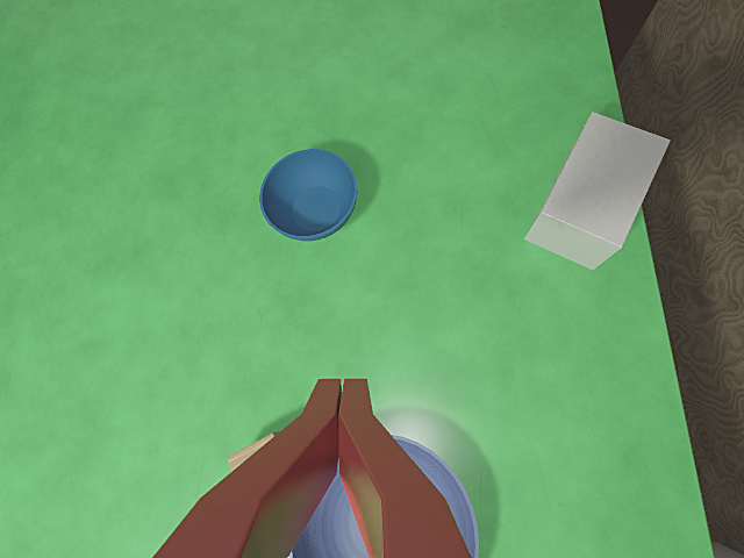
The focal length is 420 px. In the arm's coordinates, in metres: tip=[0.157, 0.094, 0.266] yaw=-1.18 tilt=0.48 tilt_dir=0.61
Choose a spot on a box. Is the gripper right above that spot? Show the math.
Box: at (598, 191)
Where the gripper would land: (392, 404)
Error right in the image: about 0.198 m
Error up in the image: about 0.190 m
Image right, in the arm's axes = (cos(yaw), sin(yaw)) = (cos(-1.18), sin(-1.18)) = (0.381, -0.925)
Image up, in the arm's axes = (-sin(yaw), cos(yaw)) = (0.925, 0.381)
Move = error right * image right + error up * image up = 0.198 * (0.381, -0.925) + 0.190 * (0.925, 0.381) = (0.251, -0.111) m
Goal = tip + move = (0.157, 0.094) + (0.251, -0.111) = (0.408, -0.017) m
Distance to move = sqrt(0.251^2 + (-0.111)^2) = 0.274 m
Lined up (within 0.02 m)? 0.274 >= 0.02, so no
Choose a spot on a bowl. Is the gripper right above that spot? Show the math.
Bowl: at (308, 194)
Where the gripper would land: (392, 404)
Error right in the image: about -0.094 m
Error up in the image: about 0.237 m
Image right, in the arm's axes = (cos(yaw), sin(yaw)) = (cos(-1.18), sin(-1.18)) = (0.381, -0.925)
Image up, in the arm's axes = (-sin(yaw), cos(yaw)) = (0.925, 0.381)
Move = error right * image right + error up * image up = -0.094 * (0.381, -0.925) + 0.237 * (0.925, 0.381) = (0.183, 0.177) m
Goal = tip + move = (0.157, 0.094) + (0.183, 0.177) = (0.340, 0.271) m
Distance to move = sqrt(0.183^2 + 0.177^2) = 0.255 m
Lined up (within 0.02 m)? 0.255 >= 0.02, so no
